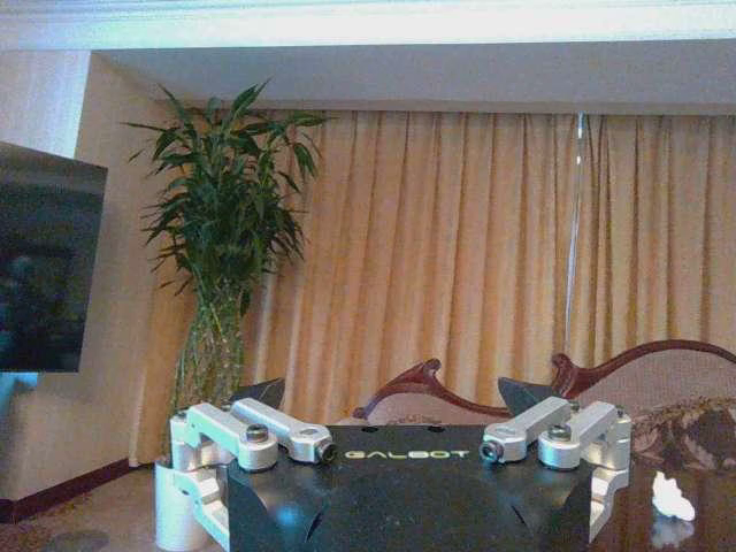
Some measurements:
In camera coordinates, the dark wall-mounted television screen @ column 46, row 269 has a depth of 6 feet.
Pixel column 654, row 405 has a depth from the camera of 6 feet.
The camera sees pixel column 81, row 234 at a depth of 7 feet.
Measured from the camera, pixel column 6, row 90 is 8 feet away.
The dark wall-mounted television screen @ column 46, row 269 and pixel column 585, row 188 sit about 9 feet from each other.
